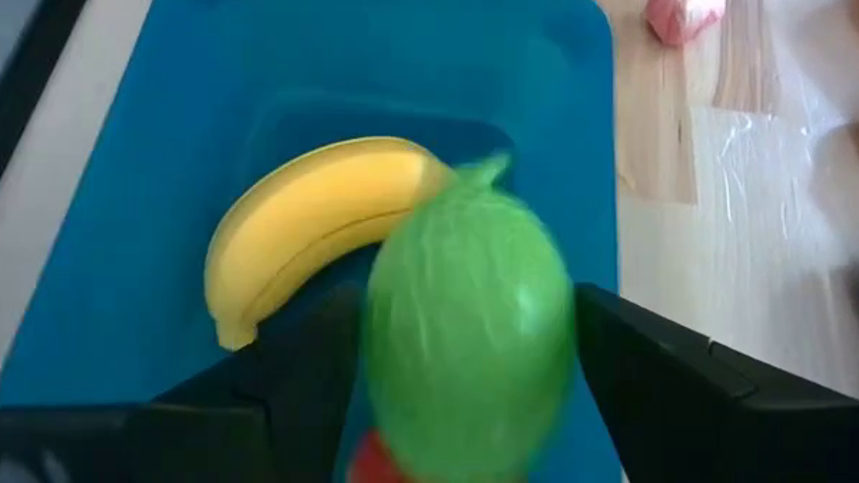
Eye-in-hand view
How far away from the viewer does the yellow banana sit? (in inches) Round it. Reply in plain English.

It's roughly 6in from the lens.

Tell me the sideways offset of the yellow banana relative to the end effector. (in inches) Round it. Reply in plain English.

2in to the left or so.

